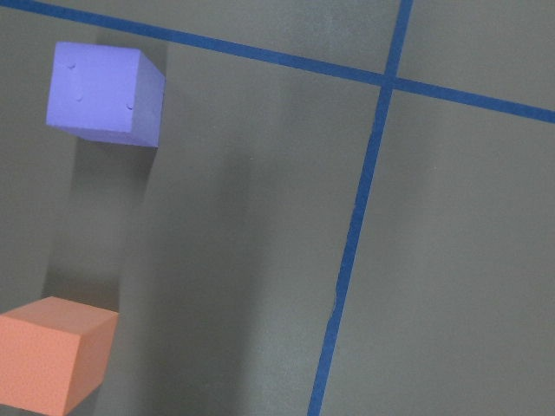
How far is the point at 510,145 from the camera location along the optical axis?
0.334 metres

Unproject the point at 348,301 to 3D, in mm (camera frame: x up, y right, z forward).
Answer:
(-79, 59, 334)

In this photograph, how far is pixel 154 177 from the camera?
0.338 m

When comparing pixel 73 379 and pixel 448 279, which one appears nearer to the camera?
pixel 73 379

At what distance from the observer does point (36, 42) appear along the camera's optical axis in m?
0.341

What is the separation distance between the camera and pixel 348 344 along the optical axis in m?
0.334

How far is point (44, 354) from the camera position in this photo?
27.3 cm

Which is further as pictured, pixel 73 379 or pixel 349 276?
pixel 349 276

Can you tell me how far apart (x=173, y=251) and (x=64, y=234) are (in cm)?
9.3

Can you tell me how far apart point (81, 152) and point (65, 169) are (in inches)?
0.78

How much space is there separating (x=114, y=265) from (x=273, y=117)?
0.601ft

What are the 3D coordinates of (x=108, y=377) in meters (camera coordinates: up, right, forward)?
(-0.144, -0.142, 0.337)

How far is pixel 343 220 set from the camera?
13.19 inches

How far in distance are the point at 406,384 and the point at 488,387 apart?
0.069 m

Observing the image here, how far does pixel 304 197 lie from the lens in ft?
1.102

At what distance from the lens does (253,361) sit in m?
0.335

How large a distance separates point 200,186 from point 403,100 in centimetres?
18.5

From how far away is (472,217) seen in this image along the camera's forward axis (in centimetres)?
33.4

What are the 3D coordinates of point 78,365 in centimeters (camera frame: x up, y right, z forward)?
(-11.2, -14.0, 28.1)

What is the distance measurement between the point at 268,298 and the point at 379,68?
0.215 meters

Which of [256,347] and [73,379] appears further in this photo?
[256,347]
